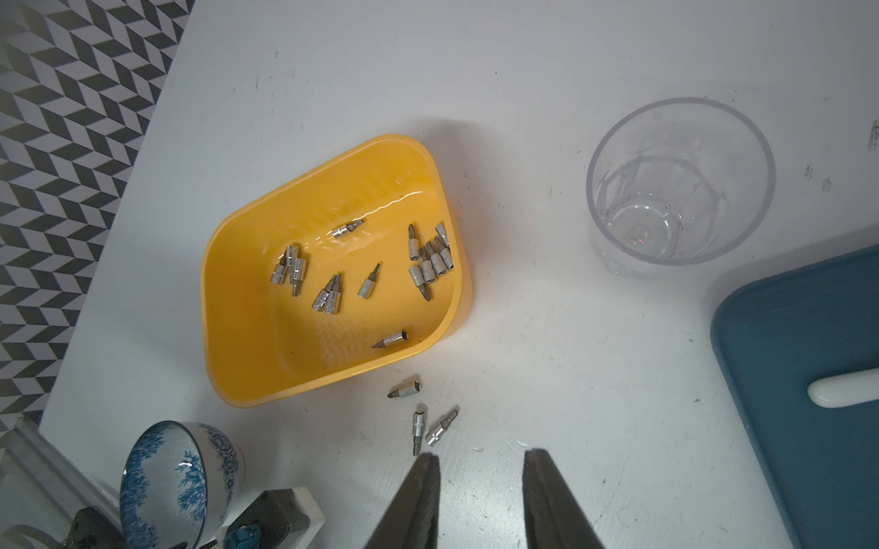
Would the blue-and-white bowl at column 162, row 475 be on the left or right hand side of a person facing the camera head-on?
right
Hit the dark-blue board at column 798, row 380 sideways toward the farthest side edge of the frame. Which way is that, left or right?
left
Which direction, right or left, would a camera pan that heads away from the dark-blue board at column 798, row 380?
left
